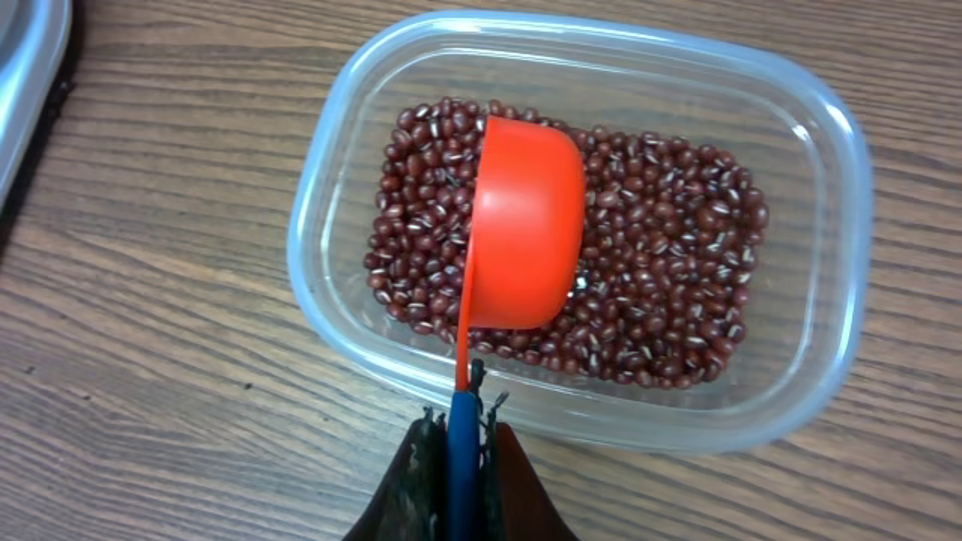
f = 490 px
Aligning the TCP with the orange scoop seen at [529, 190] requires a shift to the right.
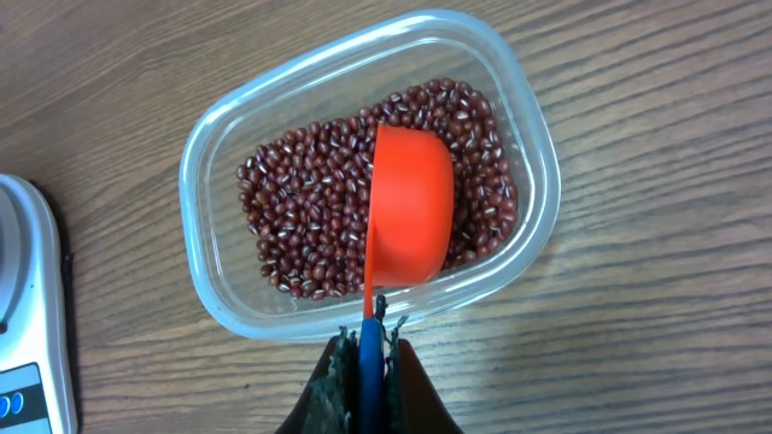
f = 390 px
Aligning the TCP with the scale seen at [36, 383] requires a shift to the left.
